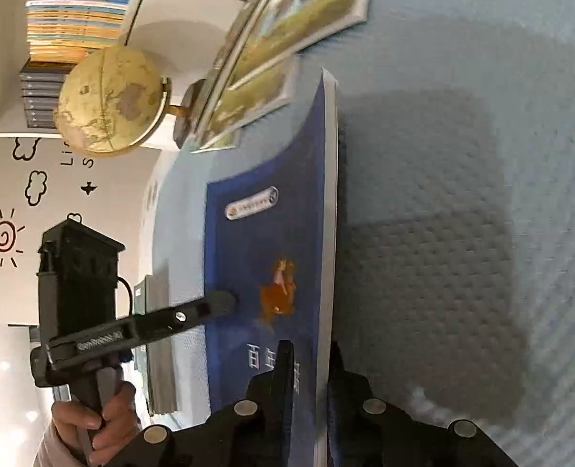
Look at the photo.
<question>the spot at x=217, y=251 vs the spot at x=165, y=243, which is further away
Reply in plain English.</question>
<answer>The farther one is the spot at x=165, y=243.</answer>
<question>Which is nearer in depth, the spot at x=498, y=456 or the spot at x=104, y=419? Reply in plain English.</question>
<answer>The nearer one is the spot at x=498, y=456.</answer>
<question>please estimate depth for the spot at x=210, y=431
Report lengths in inches. Reply in plain English.</question>
<answer>About 2.5 in from the camera.</answer>
<question>How far does the camera sit from the spot at x=180, y=292, in inches? Reply in plain English.</question>
<answer>14.7 in, roughly.</answer>
<question>camera to the spot at x=252, y=184 distance pls
Report lengths in inches. Reply in plain English.</question>
<answer>8.2 in from the camera.</answer>
